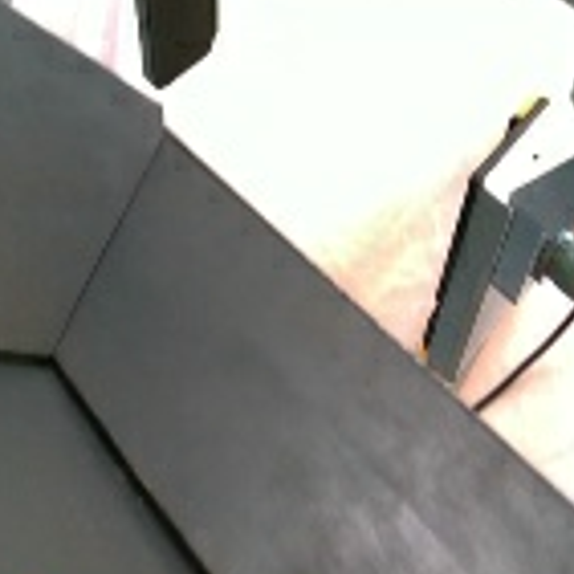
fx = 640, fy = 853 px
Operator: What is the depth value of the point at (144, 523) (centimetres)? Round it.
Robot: 41 centimetres or so.
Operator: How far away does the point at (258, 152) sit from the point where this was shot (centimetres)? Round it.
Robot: Estimated at 71 centimetres.
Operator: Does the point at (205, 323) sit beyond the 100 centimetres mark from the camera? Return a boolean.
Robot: False
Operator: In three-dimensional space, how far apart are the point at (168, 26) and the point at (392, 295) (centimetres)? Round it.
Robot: Close to 49 centimetres.
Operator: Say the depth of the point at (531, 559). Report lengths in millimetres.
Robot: Roughly 407 millimetres.
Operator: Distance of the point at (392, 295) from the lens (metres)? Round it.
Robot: Around 0.61 metres.
